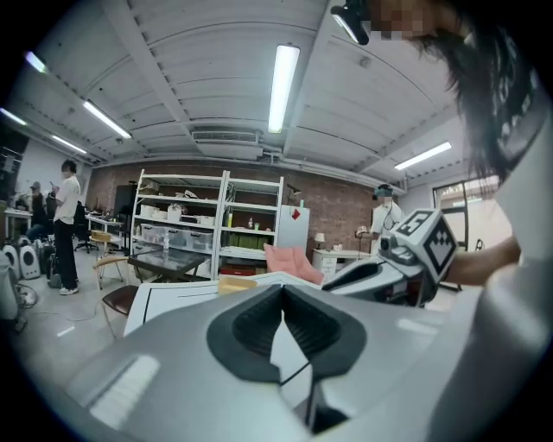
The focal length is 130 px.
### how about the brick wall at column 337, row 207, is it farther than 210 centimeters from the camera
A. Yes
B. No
A

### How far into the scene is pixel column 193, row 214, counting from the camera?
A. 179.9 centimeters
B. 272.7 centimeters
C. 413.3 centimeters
B

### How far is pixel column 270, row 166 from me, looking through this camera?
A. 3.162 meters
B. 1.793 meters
A

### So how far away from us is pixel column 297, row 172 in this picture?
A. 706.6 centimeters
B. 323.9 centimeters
B

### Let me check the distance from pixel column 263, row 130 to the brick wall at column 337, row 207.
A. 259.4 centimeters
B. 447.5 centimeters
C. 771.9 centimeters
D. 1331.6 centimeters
A

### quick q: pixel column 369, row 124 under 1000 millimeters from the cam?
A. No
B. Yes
A

